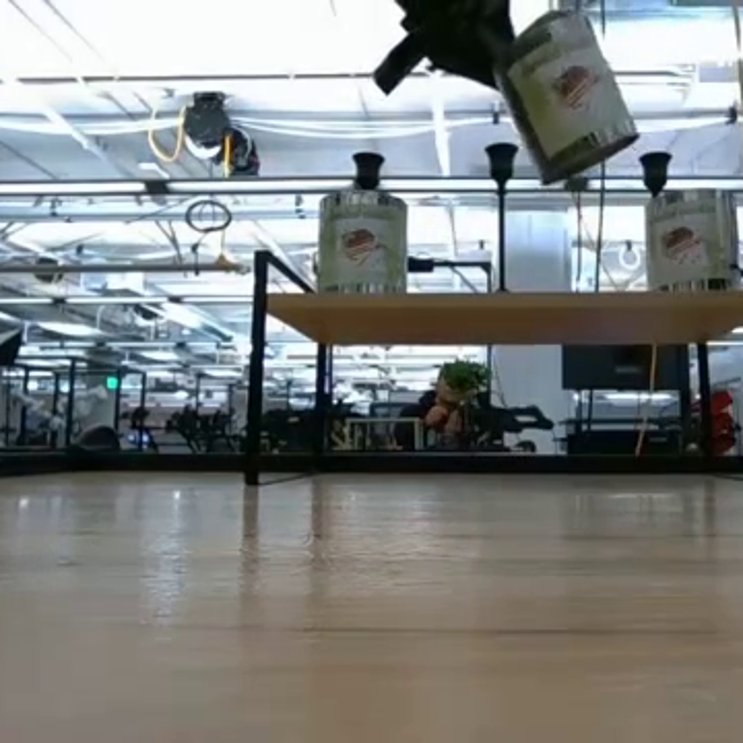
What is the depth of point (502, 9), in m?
0.484
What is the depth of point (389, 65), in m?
0.522
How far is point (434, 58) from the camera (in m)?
0.509
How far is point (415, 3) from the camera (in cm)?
46.9
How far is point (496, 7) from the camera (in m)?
0.483
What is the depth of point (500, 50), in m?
0.484
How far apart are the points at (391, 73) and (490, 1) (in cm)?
10.4
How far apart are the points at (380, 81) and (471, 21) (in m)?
0.110
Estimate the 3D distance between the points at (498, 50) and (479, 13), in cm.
3.4
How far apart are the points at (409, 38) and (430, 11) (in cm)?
2.9
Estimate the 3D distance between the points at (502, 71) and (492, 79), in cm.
1.3
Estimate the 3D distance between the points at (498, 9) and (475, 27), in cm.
3.7
